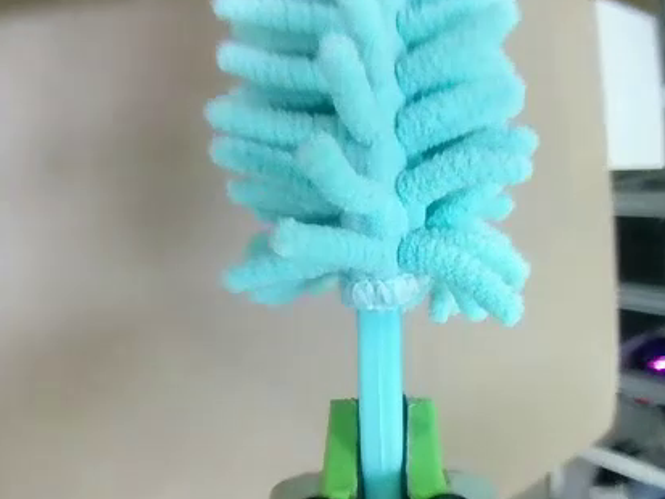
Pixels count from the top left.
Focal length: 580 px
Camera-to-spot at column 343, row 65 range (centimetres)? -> 10.8 cm
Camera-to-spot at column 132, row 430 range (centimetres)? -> 31.9 cm
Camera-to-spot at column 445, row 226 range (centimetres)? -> 12.5 cm
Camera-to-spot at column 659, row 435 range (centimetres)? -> 216.4 cm
